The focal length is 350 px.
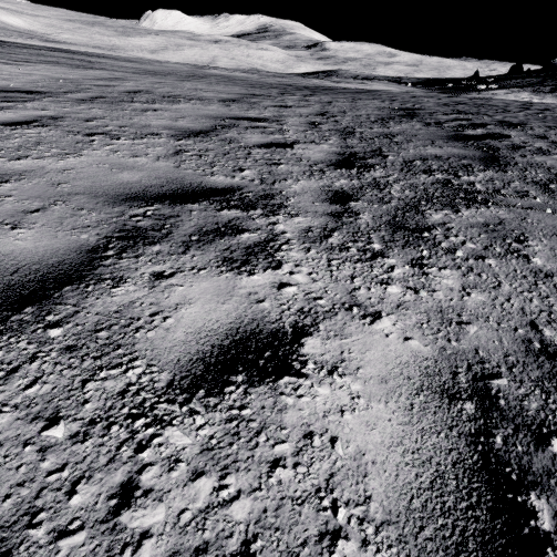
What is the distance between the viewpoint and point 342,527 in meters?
1.04

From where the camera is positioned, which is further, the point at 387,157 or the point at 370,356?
the point at 387,157

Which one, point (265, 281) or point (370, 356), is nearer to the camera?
point (370, 356)

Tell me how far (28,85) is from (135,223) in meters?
6.97

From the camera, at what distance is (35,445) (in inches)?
41.9

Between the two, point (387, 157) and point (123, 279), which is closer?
point (123, 279)

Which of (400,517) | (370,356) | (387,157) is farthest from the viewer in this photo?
(387,157)

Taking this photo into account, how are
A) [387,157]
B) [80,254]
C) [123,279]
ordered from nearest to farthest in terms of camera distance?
[123,279]
[80,254]
[387,157]

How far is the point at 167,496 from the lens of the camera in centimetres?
102

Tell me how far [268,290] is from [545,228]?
8.64 ft

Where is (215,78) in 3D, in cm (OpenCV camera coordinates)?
(-252, -777, 1435)

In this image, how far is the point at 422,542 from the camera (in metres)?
1.05

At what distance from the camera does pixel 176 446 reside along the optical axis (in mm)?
1153

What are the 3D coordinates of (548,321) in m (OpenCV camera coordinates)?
(1.51, 0.25, 2.11)

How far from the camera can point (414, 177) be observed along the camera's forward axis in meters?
4.34

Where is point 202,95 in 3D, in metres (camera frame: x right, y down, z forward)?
(-1.85, -4.31, 8.68)

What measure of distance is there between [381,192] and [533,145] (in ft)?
13.9

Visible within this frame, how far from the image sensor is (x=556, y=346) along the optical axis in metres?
1.94

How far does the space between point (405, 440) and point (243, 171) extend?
3165 millimetres

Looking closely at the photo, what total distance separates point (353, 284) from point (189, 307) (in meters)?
1.01

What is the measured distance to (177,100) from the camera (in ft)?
25.0

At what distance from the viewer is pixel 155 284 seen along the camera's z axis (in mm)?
1881

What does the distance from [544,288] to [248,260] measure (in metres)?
1.88
